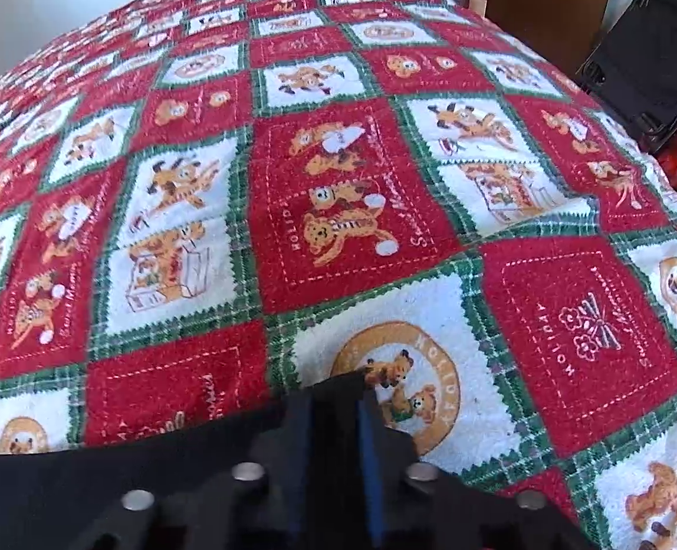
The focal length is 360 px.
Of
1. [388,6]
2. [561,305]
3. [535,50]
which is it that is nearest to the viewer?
[561,305]

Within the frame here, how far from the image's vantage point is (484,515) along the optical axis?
60 mm

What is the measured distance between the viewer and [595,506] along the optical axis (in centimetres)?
8.8

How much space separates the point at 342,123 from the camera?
8.86 inches

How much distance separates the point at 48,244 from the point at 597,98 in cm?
190.6

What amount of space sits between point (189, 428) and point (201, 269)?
7.8cm

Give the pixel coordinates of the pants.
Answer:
(30, 496)

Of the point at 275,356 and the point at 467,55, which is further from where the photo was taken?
the point at 467,55

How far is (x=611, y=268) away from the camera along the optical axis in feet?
0.499

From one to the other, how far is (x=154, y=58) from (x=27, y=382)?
1.218 ft

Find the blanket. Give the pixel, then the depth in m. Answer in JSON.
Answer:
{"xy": [325, 194], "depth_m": 0.190}

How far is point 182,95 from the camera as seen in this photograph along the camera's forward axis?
26.7 centimetres

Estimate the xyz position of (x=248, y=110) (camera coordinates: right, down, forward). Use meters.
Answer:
(-0.065, -0.123, 0.243)

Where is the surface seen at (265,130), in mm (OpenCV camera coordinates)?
(-48, -98, 227)

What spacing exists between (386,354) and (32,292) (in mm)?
217

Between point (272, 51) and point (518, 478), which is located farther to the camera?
point (272, 51)

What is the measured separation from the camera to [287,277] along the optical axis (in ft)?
0.540

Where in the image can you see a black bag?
(662, 58)

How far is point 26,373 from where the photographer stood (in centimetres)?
14.2

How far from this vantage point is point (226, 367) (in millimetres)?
142
